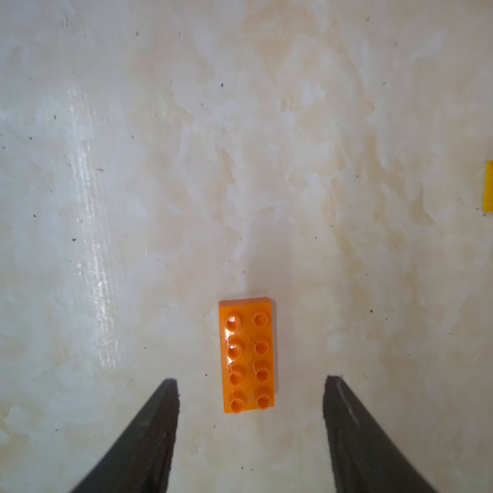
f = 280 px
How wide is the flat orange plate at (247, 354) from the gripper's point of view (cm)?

3.2 cm

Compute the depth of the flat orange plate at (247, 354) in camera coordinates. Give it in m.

0.167 m

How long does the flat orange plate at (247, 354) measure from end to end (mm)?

65 mm

